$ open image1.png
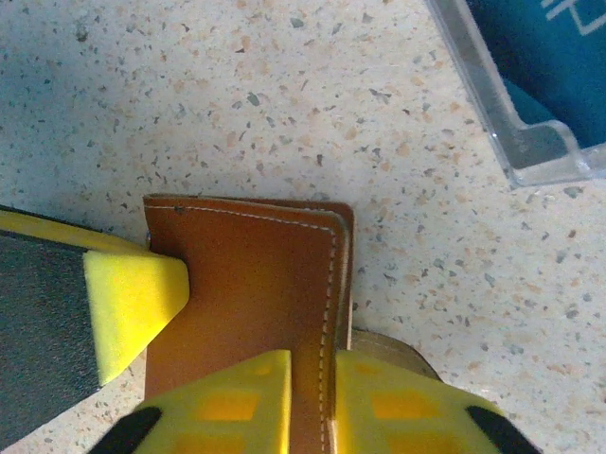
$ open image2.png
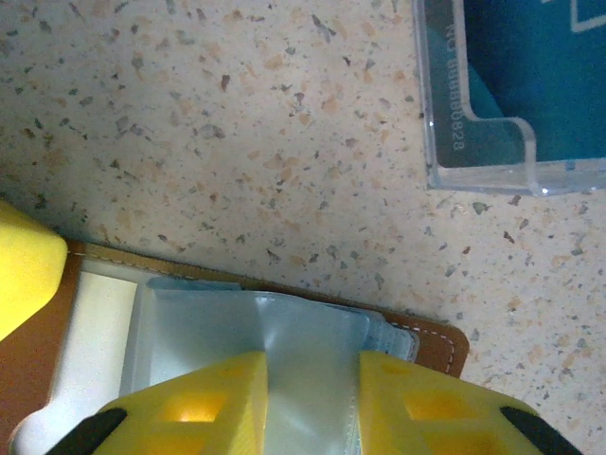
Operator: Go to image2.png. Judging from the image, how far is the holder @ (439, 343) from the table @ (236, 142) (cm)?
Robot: 7.5
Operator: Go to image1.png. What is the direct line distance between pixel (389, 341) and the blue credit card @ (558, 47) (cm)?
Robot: 8.8
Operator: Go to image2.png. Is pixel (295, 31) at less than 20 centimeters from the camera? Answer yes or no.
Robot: Yes
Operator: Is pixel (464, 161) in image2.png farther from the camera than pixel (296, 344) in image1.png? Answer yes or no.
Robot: No
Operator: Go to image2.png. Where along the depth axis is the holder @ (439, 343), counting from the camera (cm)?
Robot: 10.0
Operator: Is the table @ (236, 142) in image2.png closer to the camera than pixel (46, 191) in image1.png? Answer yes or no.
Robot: Yes
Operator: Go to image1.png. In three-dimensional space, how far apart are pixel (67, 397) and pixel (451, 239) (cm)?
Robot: 11.0
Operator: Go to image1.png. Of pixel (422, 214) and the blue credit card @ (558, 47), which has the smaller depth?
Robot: blue credit card @ (558, 47)
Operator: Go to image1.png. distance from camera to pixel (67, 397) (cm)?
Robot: 8.8
